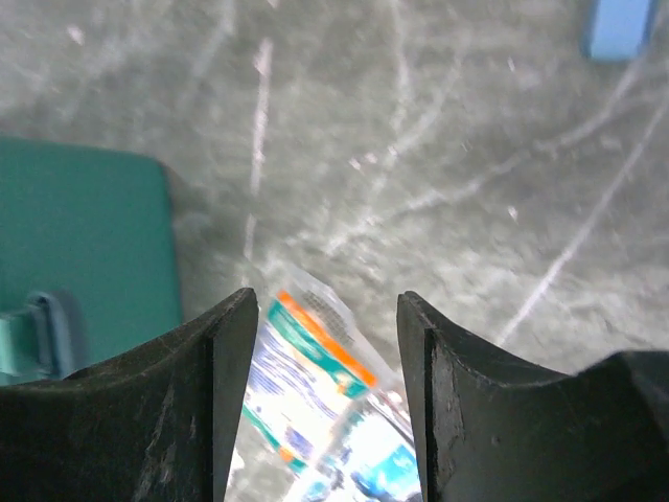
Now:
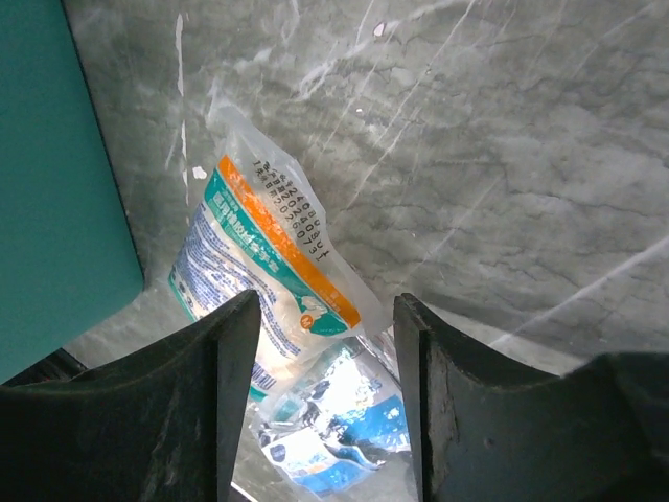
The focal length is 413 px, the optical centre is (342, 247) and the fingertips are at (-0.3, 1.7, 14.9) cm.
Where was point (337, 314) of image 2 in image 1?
[360, 379]
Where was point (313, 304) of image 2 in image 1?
[343, 376]
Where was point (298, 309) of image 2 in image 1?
[333, 382]
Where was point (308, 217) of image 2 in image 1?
[336, 318]
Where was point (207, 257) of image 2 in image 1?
[269, 358]
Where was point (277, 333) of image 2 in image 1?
[319, 405]
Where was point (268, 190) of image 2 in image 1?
[310, 306]
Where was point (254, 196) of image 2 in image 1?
[302, 311]
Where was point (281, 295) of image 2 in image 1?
[320, 375]
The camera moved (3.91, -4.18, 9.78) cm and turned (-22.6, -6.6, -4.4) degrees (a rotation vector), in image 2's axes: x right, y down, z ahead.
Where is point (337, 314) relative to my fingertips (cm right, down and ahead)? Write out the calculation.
In image 1: (360, 379)
Lens distortion: small
Without the rotation = (360, 379) rotated by (22.6, 6.6, 4.4) degrees = (403, 215)
Shift in y = 215 - 314 = -99 px
Pixels from centre = 215 - 247 = -32 px
Depth = (focal length × move down - pixels from centre × move ahead) / shift = (413 × (-4.18) - (-32) × 9.78) / (-99) = (-1726.34 - (-312.96)) / (-99) = -1413.38 / (-99) = 14.3 cm
Right of the camera = (x - centre x) × depth / focal length = (337 - 342) × 14.3 / 413 = -0.2 cm
Down from the camera = (y - centre y) × depth / focal length = (314 - 247) × 14.3 / 413 = 2.3 cm
Offset = (right, down, depth) - fingertips = (-0.2, 2.3, 14.3) - (-0.3, 1.7, 14.9) = (0.1, 0.6, -0.6) cm
Between the fingers? yes
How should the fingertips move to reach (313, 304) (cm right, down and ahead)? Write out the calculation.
In image 1: (343, 376)
Lens distortion: small
Without the rotation = (343, 376) rotated by (22.6, 6.6, 4.4) degrees = (387, 211)
Shift in y = 211 - 304 = -93 px
Pixels from centre = 211 - 247 = -36 px
Depth = (focal length × move down - pixels from centre × move ahead) / shift = (413 × (-4.18) - (-36) × 9.78) / (-93) = (-1726.34 - (-352.08)) / (-93) = -1374.26 / (-93) = 14.8 cm
Right of the camera = (x - centre x) × depth / focal length = (313 - 342) × 14.8 / 413 = -1.0 cm
Down from the camera = (y - centre y) × depth / focal length = (304 - 247) × 14.8 / 413 = 2.0 cm
Offset = (right, down, depth) - fingertips = (-1.0, 2.0, 14.8) - (-0.3, 1.7, 14.9) = (-0.7, 0.3, -0.1) cm
Between the fingers? yes
